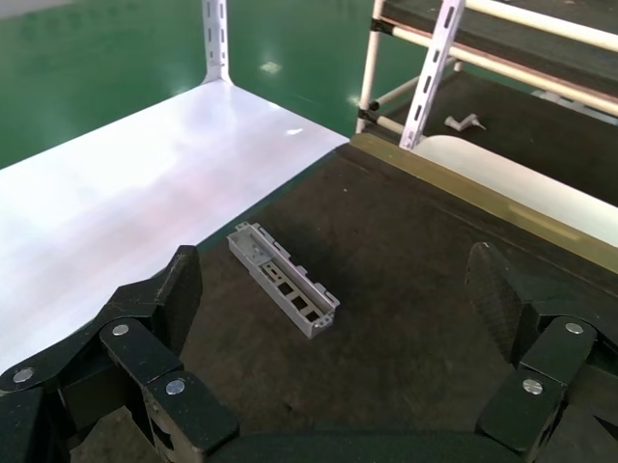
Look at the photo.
Pixel (579, 160) lies at a distance from the white table at (73, 213) of about one hundred forty-five centimetres.
The range offset of pixel (98, 244) beyond pixel (371, 412) is twenty-one centimetres.
In camera coordinates, the white table at (73, 213) has a depth of fifty-six centimetres.
